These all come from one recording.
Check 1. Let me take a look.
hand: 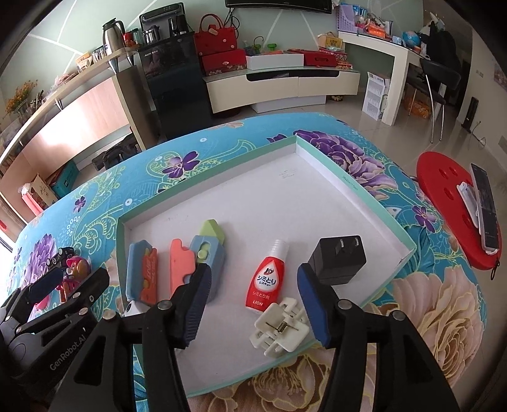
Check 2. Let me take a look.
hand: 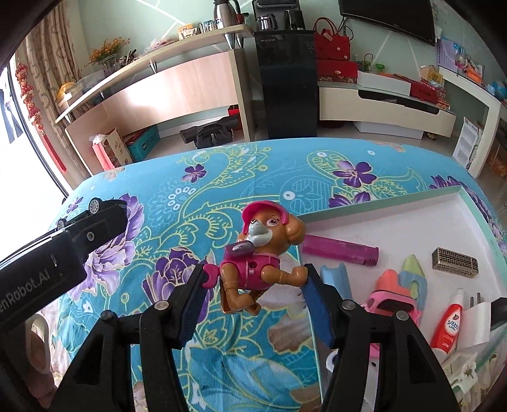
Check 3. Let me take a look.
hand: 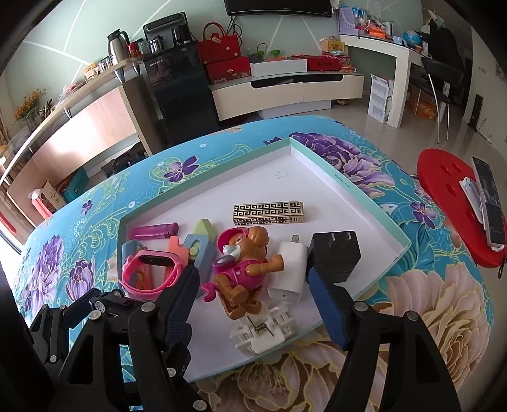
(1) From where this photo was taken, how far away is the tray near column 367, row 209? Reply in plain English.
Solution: Roughly 7.7 inches from the viewpoint.
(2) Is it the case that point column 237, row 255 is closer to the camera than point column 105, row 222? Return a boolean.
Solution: true
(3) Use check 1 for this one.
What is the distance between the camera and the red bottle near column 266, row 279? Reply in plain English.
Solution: Somewhere near 6.5 inches.
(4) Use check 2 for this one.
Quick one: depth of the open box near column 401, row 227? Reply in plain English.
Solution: It's about 7.1 inches away.
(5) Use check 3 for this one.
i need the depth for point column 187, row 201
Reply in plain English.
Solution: It's about 10.7 inches away.
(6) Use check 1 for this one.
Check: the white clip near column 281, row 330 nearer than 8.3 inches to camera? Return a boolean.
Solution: true
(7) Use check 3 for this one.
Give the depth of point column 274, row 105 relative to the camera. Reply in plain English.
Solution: I'd say 47.9 inches.
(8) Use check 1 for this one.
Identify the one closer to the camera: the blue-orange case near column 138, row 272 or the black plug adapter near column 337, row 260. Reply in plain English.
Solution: It looks like the black plug adapter is nearer.
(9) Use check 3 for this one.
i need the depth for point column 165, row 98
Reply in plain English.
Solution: Around 36.3 inches.
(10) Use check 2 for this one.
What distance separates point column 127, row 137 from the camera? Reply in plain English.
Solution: Roughly 50.4 inches from the viewpoint.
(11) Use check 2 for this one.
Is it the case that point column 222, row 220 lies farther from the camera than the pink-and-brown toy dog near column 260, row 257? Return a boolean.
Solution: true
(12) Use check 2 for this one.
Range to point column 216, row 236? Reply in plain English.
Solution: It's roughly 8.8 inches from the lens.
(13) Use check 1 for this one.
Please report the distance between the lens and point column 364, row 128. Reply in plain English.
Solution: About 45.9 inches from the camera.
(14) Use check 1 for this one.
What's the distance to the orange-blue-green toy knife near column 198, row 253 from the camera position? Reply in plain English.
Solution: It's roughly 7.5 inches from the lens.
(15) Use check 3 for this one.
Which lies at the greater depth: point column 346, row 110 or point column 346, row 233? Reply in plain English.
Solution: Probably point column 346, row 110.
